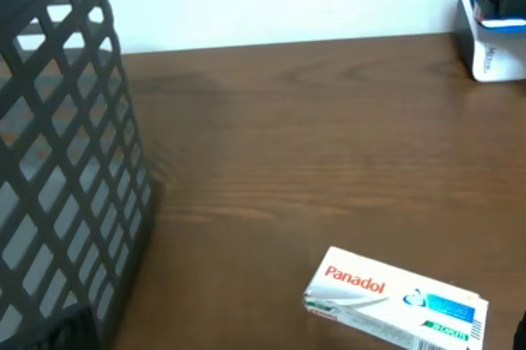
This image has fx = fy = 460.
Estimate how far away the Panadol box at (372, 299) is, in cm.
32.7
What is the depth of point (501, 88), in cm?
57.1
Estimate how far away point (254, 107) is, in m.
0.570
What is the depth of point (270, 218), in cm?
43.6
